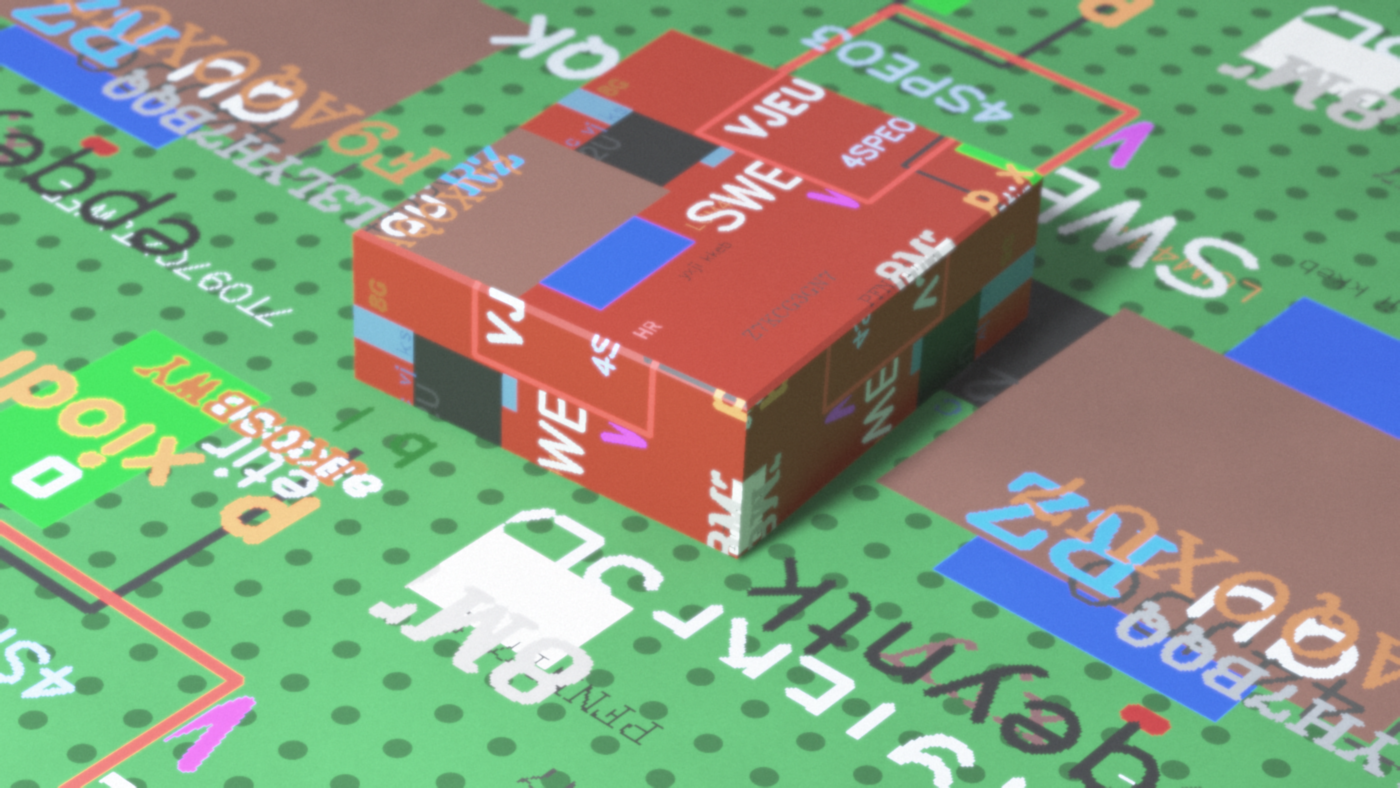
depth reading for the spot at pixel column 1114, row 526 (m): 0.522
distance from camera to the box at column 696, row 286 (m): 0.519
true distance the spot at pixel column 962, row 609 to the box at column 696, row 286 (m): 0.063
